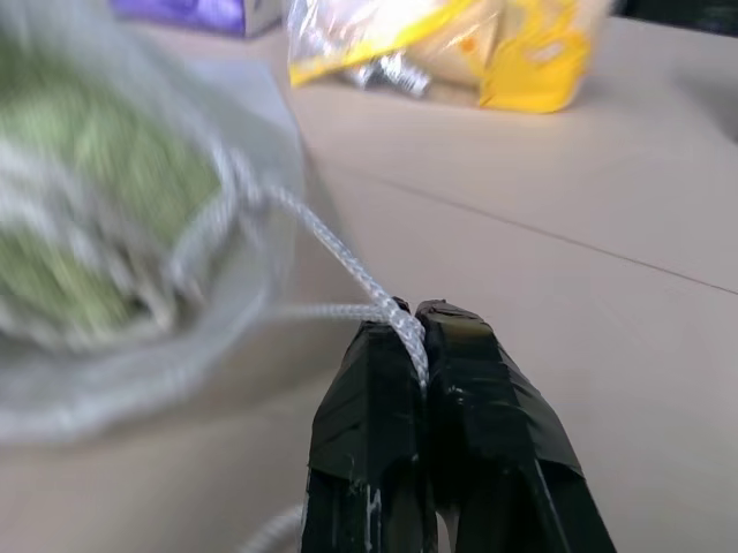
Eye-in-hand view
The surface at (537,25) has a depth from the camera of 23.7 cm.
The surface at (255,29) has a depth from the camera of 33.3 cm.
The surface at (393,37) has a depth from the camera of 25.9 cm.
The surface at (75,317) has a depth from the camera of 10.5 cm.
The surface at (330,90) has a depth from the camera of 27.8 cm.
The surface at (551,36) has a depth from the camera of 23.9 cm.
